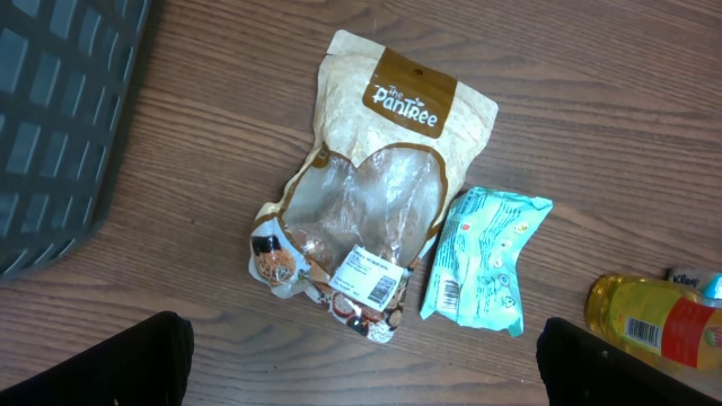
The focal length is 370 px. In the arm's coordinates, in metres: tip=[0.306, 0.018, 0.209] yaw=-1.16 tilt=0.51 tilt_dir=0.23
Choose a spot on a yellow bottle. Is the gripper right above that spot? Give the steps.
Yellow bottle: pixel (653, 327)
Spot straight below the gripper: (337, 258)
Gap right in the image ≈ 0.231 m
Gap up in the image ≈ -0.048 m
Image right, in the arm's axes = (cos(yaw), sin(yaw)) = (cos(-1.16), sin(-1.16)) = (0.399, -0.917)
Image up, in the arm's axes = (-sin(yaw), cos(yaw)) = (0.917, 0.399)
Move = gap right * image right + gap up * image up = 0.231 * (0.399, -0.917) + (-0.048) * (0.917, 0.399) = (0.048, -0.231) m
Goal = tip + move = (0.306, 0.018) + (0.048, -0.231) = (0.354, -0.213) m
Distance to move = sqrt(0.048^2 + (-0.231)^2) = 0.236 m
Lined up (within 0.02 m)? 0.236 >= 0.02, so no
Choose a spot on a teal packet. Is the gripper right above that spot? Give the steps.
Teal packet: pixel (485, 259)
Spot straight below the gripper: (337, 258)
Gap right in the image ≈ 0.119 m
Gap up in the image ≈ -0.002 m
Image right, in the arm's axes = (cos(yaw), sin(yaw)) = (cos(-1.16), sin(-1.16)) = (0.399, -0.917)
Image up, in the arm's axes = (-sin(yaw), cos(yaw)) = (0.917, 0.399)
Move = gap right * image right + gap up * image up = 0.119 * (0.399, -0.917) + (-0.002) * (0.917, 0.399) = (0.046, -0.110) m
Goal = tip + move = (0.306, 0.018) + (0.046, -0.110) = (0.352, -0.092) m
Distance to move = sqrt(0.046^2 + (-0.110)^2) = 0.119 m
Lined up (within 0.02 m)? 0.119 >= 0.02, so no
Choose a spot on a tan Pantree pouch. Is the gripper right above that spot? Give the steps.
Tan Pantree pouch: pixel (378, 193)
Spot straight below the gripper: (337, 258)
Gap right in the image ≈ 0.030 m
Gap up in the image ≈ 0.050 m
Image right, in the arm's axes = (cos(yaw), sin(yaw)) = (cos(-1.16), sin(-1.16)) = (0.399, -0.917)
Image up, in the arm's axes = (-sin(yaw), cos(yaw)) = (0.917, 0.399)
Move = gap right * image right + gap up * image up = 0.030 * (0.399, -0.917) + 0.050 * (0.917, 0.399) = (0.058, -0.008) m
Goal = tip + move = (0.306, 0.018) + (0.058, -0.008) = (0.364, 0.010) m
Distance to move = sqrt(0.058^2 + (-0.008)^2) = 0.059 m
Lined up (within 0.02 m)? 0.059 >= 0.02, so no
